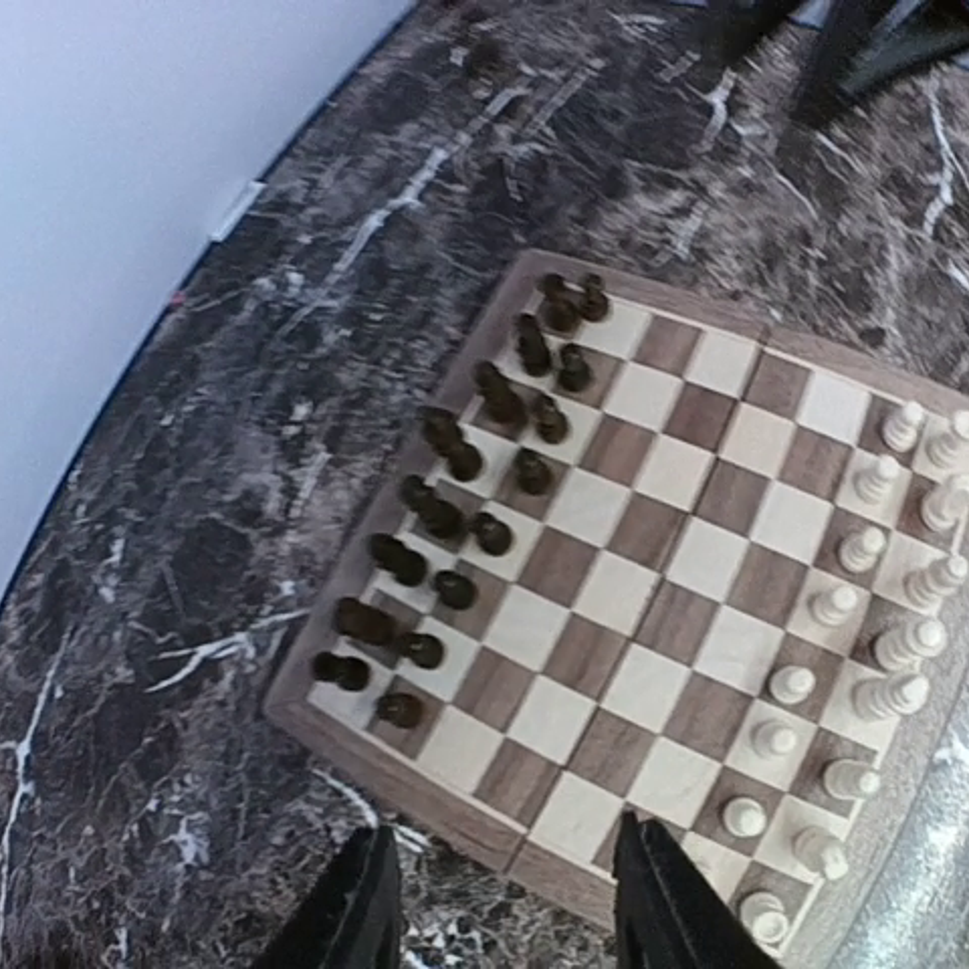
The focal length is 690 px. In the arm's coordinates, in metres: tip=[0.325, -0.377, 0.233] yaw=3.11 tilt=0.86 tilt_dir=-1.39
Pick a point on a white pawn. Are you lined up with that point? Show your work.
White pawn: at (901, 695)
Going straight down, the gripper lands at: (616, 798)
Offset right in the image ≈ 0.117 m
Offset up in the image ≈ 0.028 m
Image right, in the arm's axes = (cos(yaw), sin(yaw)) = (cos(3.11), sin(3.11)) = (-1.000, 0.032)
Image up, in the arm's axes = (-sin(yaw), cos(yaw)) = (-0.032, -1.000)
Move = offset right × image right + offset up × image up = 0.117 × (-1.000, 0.032) + 0.028 × (-0.032, -1.000) = (-0.118, -0.024) m
New position = tip + move = (0.325, -0.377) + (-0.118, -0.024) = (0.207, -0.401) m
Length of the move = √((-0.118)² + (-0.024)²) = 0.120 m
Lined up (within 0.02 m)? 0.120 ≥ 0.02, so no
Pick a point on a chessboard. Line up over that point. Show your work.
Chessboard: at (677, 586)
Going straight down, the gripper lands at: (616, 798)
Offset right in the image ≈ 0.031 m
Offset up in the image ≈ 0.088 m
Image right, in the arm's axes = (cos(yaw), sin(yaw)) = (cos(3.11), sin(3.11)) = (-1.000, 0.032)
Image up, in the arm's axes = (-sin(yaw), cos(yaw)) = (-0.032, -1.000)
Move = offset right × image right + offset up × image up = 0.031 × (-1.000, 0.032) + 0.088 × (-0.032, -1.000) = (-0.034, -0.087) m
New position = tip + move = (0.325, -0.377) + (-0.034, -0.087) = (0.291, -0.464) m
Length of the move = √((-0.034)² + (-0.087)²) = 0.093 m
Lined up before the move (within 0.02 m)? 0.093 ≥ 0.02, so no
